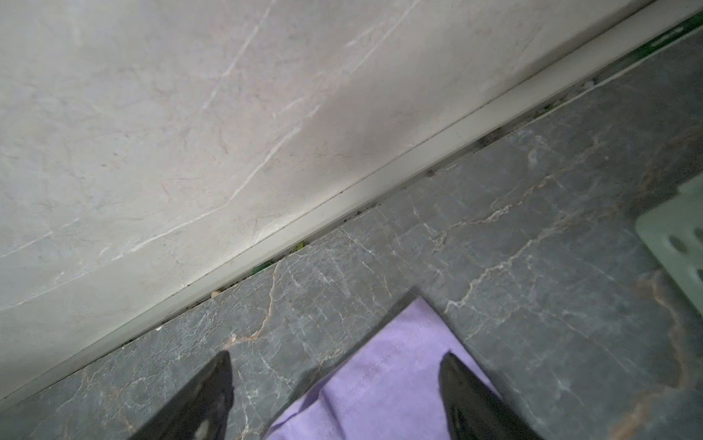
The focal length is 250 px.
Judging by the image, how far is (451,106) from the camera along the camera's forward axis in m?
0.20

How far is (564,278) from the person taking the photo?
0.496ft

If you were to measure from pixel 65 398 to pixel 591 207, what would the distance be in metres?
0.56

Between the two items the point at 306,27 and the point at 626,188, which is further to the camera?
the point at 626,188

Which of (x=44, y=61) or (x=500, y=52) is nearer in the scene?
(x=44, y=61)

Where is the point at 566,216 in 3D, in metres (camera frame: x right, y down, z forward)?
(0.125, -0.002, 0.157)

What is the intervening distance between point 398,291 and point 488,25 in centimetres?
15.9

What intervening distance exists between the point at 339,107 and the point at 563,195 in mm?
143

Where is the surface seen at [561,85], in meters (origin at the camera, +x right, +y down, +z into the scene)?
(0.146, -0.088, 0.188)

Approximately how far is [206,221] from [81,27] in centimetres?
13.7

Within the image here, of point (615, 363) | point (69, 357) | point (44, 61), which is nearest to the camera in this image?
point (44, 61)

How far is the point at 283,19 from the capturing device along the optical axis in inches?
4.09

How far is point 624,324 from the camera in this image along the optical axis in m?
0.14

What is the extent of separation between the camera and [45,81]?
0.290 feet

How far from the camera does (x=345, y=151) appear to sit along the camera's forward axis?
0.628ft

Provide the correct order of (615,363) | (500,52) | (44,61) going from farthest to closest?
(500,52), (615,363), (44,61)

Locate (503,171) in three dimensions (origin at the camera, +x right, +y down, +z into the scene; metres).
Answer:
(0.100, -0.030, 0.175)

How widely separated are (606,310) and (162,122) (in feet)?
0.80

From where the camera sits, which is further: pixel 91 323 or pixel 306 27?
pixel 91 323

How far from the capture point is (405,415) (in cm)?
16.4

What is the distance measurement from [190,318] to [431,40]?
0.30 metres

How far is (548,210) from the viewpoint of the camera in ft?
0.53

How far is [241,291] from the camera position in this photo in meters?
0.23
